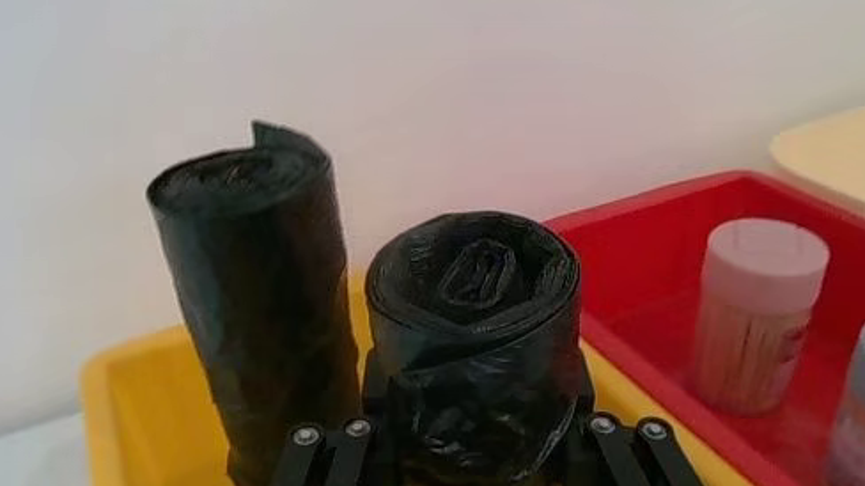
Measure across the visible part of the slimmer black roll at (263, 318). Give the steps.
Physical span ≈ 4.4 cm
Edge pixels: (193, 340), (346, 294)
Apparent span = √((346 − 193)² + (340 − 294)²) = 160 px
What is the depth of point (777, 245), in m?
0.307
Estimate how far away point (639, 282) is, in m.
0.404
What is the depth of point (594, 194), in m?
0.460
